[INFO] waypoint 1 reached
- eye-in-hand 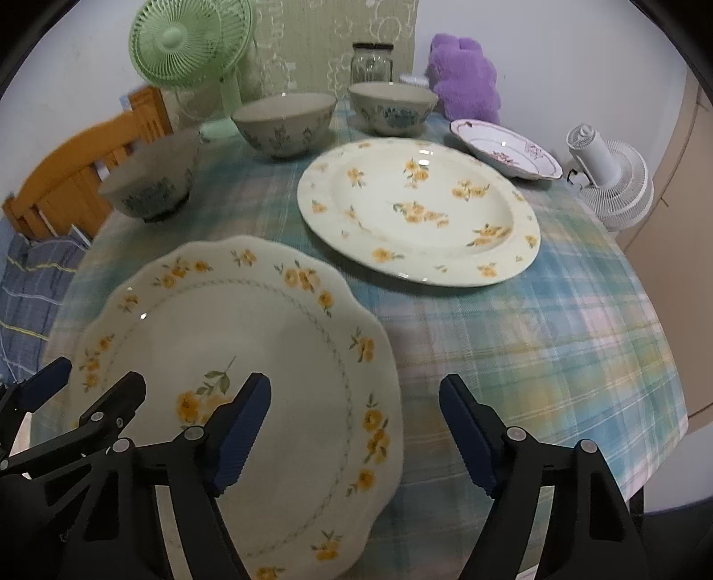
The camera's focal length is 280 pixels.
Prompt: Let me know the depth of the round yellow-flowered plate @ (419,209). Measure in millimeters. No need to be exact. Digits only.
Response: 233

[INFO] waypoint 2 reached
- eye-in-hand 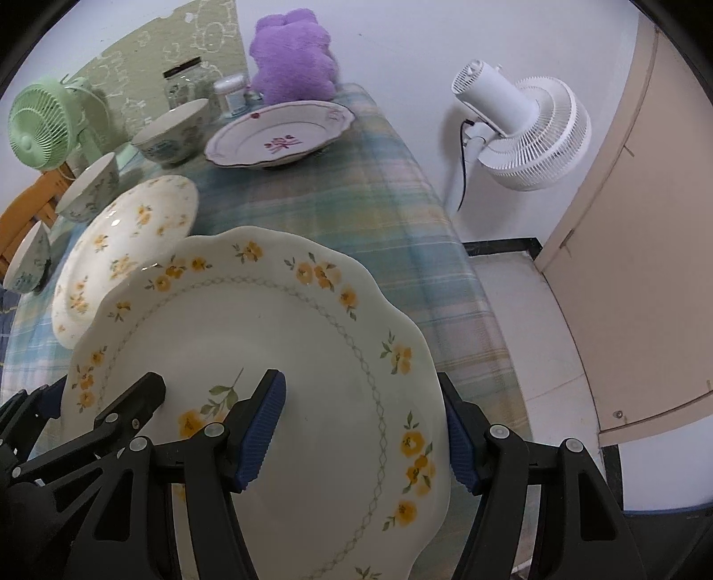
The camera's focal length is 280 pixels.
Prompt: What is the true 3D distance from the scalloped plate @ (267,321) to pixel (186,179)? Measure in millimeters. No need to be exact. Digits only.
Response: 200

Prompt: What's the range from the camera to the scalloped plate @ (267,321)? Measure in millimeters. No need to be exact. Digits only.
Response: 138

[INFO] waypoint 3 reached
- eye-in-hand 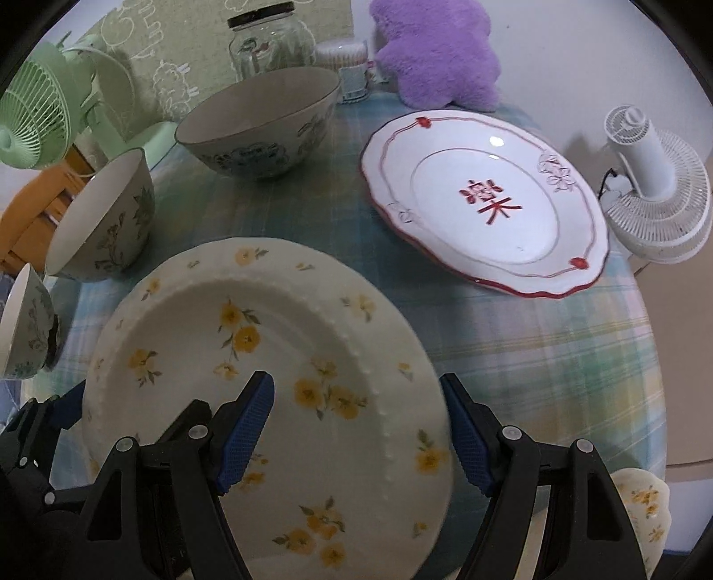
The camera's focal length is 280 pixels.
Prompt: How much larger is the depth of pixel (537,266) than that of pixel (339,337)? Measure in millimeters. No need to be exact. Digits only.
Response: 23

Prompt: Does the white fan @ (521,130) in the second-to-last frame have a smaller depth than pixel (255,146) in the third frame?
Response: no

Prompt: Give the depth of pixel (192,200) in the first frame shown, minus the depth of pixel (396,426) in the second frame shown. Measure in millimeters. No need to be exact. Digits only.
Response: 157

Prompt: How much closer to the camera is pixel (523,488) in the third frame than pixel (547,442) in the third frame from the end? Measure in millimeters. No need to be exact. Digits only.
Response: 79

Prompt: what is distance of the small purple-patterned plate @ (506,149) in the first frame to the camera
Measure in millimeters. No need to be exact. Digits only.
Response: 338

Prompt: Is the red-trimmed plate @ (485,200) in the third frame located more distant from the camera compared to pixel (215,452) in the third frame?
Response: yes

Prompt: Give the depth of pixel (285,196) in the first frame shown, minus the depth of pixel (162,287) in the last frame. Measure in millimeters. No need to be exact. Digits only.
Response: 124

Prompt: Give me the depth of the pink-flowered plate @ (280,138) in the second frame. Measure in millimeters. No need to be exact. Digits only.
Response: 290

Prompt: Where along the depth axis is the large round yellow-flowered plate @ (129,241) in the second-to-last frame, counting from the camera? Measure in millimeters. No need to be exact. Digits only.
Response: 217

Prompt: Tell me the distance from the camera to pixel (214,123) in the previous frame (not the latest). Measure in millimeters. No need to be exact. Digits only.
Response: 369

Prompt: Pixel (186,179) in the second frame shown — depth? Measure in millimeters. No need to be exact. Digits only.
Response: 218

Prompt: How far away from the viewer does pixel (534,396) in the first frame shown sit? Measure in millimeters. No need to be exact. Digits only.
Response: 146

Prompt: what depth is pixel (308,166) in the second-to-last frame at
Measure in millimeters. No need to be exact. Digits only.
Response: 262

